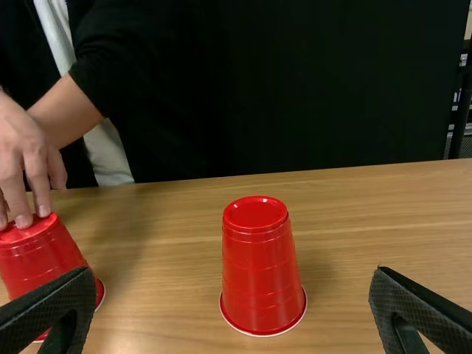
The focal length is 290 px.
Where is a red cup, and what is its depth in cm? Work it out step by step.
Location: (262, 300)
Opposite edges: (263, 196), (263, 335)
Size in pixels = 335 - 196 = 139 px
True size: about 13.6 cm
Distance = focal length * true size / size in pixels = 290 * 13.6 / 139 = 28.4 cm
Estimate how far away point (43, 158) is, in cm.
32.3
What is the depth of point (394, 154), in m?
0.756
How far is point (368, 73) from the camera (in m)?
0.676
